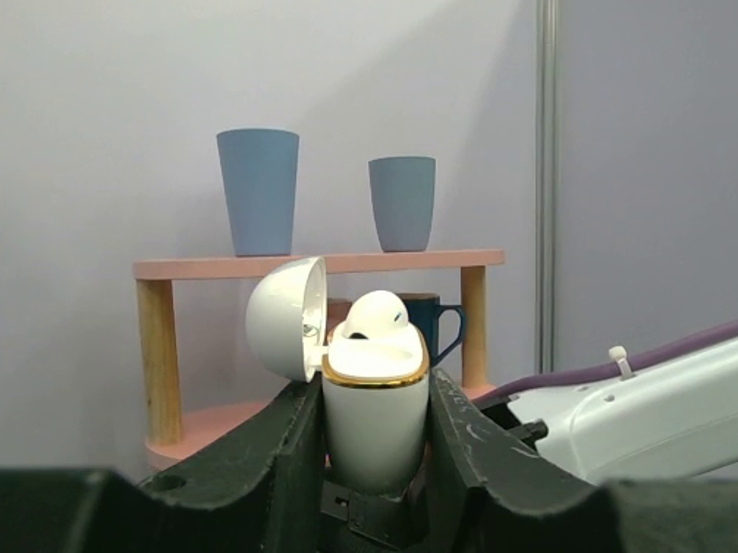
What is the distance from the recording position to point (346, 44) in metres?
0.833

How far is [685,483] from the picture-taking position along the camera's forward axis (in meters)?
0.034

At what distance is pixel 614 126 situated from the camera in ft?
3.165

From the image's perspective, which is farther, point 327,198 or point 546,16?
point 546,16

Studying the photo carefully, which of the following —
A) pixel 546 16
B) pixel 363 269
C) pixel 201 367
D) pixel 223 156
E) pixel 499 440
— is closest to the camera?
pixel 499 440

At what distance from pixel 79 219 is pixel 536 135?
2.585 ft

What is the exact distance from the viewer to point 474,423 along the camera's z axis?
0.102 metres

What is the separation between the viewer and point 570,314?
1.048 meters

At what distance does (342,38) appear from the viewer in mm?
828

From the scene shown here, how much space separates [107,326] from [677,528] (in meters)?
0.704

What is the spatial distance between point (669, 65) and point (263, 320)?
967mm

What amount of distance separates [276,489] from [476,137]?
0.971m

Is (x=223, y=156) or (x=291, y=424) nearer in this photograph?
(x=291, y=424)

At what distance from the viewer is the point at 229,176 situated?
23.72 inches

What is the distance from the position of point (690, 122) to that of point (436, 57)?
40.0cm

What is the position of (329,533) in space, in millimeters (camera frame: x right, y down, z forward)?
(-19, 121, 262)

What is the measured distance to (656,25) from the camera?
0.898m

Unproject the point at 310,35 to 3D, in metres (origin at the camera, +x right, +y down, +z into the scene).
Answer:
(-0.080, -0.328, 0.799)

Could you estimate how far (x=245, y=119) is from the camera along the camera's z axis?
0.750 meters

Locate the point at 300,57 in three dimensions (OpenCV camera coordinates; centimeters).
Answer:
(-9.3, -29.5, 79.1)

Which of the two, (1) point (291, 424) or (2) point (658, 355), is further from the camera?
(2) point (658, 355)

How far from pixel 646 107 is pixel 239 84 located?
63.2cm

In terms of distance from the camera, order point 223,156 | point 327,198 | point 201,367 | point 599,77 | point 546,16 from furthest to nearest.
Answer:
point 546,16
point 599,77
point 327,198
point 201,367
point 223,156
